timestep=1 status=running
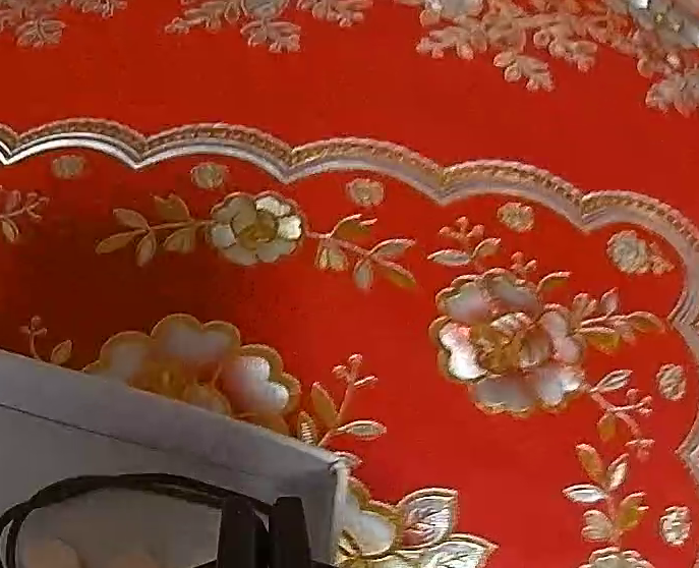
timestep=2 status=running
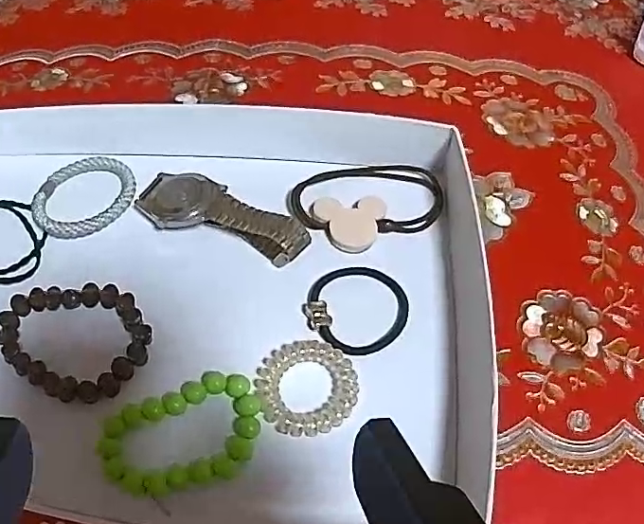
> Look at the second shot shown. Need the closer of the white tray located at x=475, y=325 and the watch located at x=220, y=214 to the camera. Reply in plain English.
The closer one is the white tray.
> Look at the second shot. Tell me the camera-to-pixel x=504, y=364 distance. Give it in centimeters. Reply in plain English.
Close to 25.6 cm.
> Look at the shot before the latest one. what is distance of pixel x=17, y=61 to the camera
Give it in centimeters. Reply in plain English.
Approximately 22.9 cm.
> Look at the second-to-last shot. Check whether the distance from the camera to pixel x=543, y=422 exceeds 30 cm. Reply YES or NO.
NO
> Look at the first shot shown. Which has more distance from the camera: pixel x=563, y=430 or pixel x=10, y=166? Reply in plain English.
Pixel x=10, y=166 sits farther back.
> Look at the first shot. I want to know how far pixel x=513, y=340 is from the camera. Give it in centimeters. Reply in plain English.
Approximately 18.5 cm.
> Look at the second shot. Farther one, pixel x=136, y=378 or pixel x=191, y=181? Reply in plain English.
Pixel x=191, y=181 is farther.
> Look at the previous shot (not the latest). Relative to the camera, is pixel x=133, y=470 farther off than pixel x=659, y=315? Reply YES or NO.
NO
